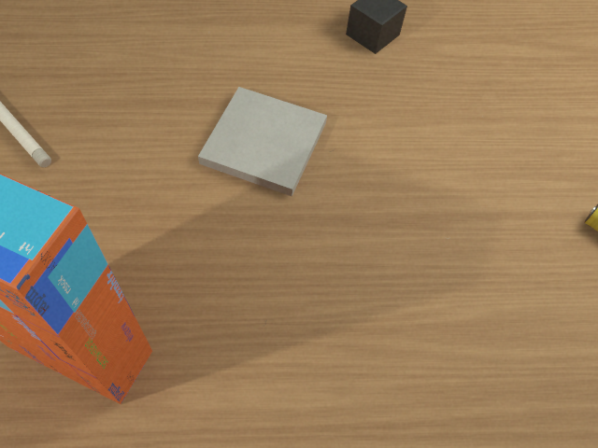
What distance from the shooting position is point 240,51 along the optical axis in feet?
1.678

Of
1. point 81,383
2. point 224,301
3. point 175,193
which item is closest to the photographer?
point 81,383

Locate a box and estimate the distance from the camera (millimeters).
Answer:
(12, 263), 205 millimeters

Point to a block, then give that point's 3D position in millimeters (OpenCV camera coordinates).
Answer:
[376,22], at (65, -170, 492)

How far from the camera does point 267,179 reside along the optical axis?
1.421 ft

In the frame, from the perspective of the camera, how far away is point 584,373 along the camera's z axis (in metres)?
0.384

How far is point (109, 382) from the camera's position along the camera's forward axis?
0.322 metres

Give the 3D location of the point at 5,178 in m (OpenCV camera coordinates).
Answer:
(-0.115, -0.018, 0.223)

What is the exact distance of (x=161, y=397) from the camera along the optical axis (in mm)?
359

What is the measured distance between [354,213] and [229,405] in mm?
166

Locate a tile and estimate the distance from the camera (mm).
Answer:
(263, 141), 451 mm

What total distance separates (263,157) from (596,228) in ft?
0.820

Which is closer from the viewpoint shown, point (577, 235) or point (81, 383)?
point (81, 383)

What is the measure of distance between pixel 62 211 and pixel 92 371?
0.361ft

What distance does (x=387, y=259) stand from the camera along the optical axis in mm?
417

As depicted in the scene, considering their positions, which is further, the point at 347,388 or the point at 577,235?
the point at 577,235

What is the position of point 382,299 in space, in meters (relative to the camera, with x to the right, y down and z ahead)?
(0.057, 0.052, 0.401)

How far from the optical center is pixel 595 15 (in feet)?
1.841

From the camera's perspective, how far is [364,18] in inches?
19.60

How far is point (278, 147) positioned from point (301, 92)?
6.9 centimetres
